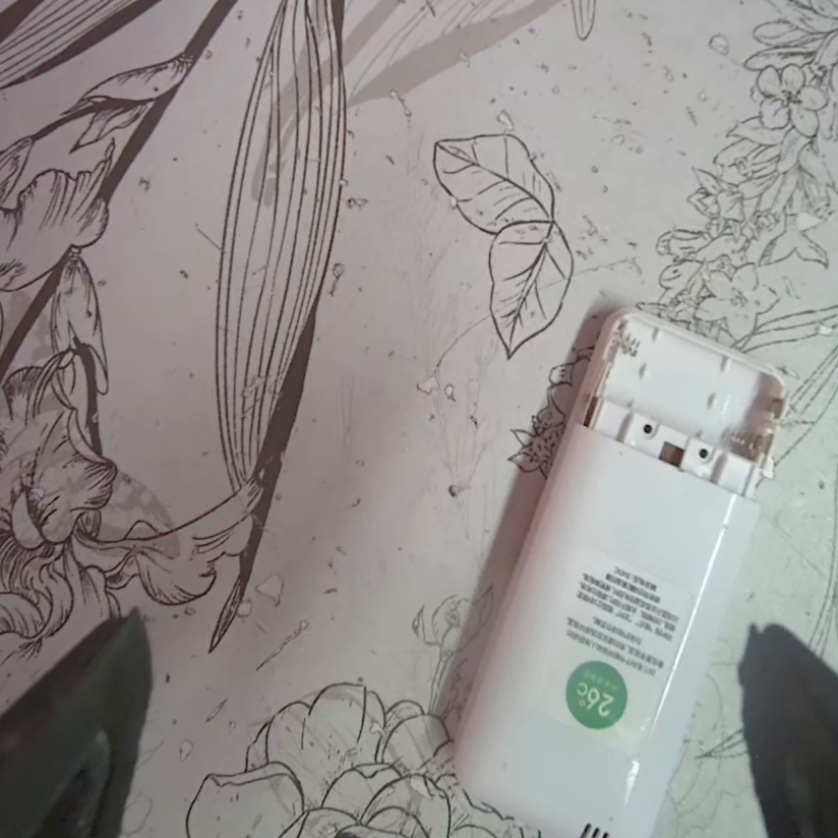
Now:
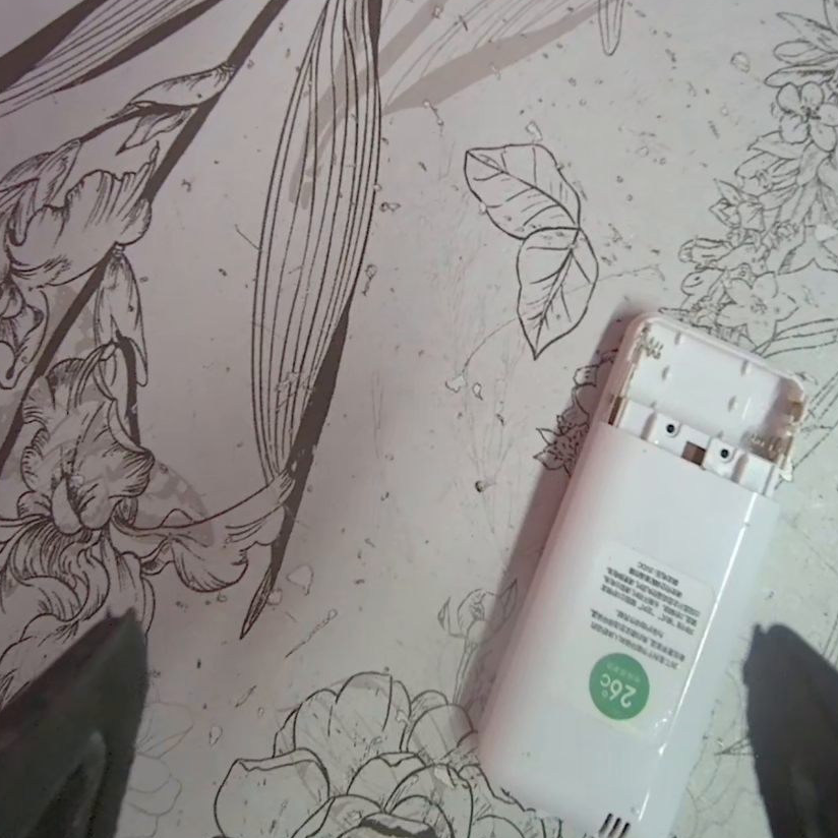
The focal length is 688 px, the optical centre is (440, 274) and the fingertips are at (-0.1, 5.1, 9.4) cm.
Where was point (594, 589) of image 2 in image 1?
[570, 596]
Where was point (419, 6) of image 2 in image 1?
out of view
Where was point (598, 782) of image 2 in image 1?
[576, 792]
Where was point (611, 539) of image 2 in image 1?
[587, 545]
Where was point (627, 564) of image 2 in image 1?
[603, 570]
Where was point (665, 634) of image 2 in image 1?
[643, 640]
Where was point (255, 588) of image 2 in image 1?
[224, 600]
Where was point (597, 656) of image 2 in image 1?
[574, 664]
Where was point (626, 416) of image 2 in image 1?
[602, 417]
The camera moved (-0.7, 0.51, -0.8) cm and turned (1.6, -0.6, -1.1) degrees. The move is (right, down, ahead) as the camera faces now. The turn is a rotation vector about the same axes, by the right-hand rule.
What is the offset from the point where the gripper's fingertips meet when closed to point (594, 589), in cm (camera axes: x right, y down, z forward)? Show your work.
Same point in image 1: (570, 596)
Lens distortion: small
Without the rotation = (570, 596) rotated by (-1.6, 0.6, 1.1) degrees = (573, 623)
Shift in y = 623 - 589 = 34 px
Pixels from centre = 623 - 274 = 349 px
Depth = (focal length × move down - pixels from centre × move ahead) / shift = (688 × 0.51 - 349 × (-0.8)) / 34 = (350.88 - (-279.2)) / 34 = 630.08 / 34 = 18.5 cm
Right of the camera ≈ 4.2 cm
Down from the camera ≈ 8.0 cm
Offset = (right, down, depth) - fingertips = (4.2, 8.0, 18.5) - (-0.1, 5.1, 9.4) = (4.3, 2.9, 9.1) cm
Between the fingers? no
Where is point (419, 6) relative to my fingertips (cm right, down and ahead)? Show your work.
Same point in image 1: out of view, so can't triangulate
Depth ≈ 23.4 cm
Right of the camera ≈ -0.7 cm
Down from the camera ≈ -8.5 cm
Offset = (right, down, depth) - fingertips = (-0.7, -8.5, 23.4) - (-0.1, 5.1, 9.4) = (-0.6, -13.6, 14.0) cm
Between the fingers? no
